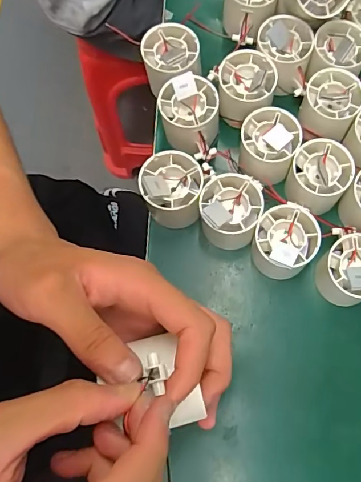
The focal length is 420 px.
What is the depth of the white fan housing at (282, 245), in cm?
36.9
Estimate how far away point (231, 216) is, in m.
0.347
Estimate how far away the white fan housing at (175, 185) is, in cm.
37.8
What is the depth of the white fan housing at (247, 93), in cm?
40.6
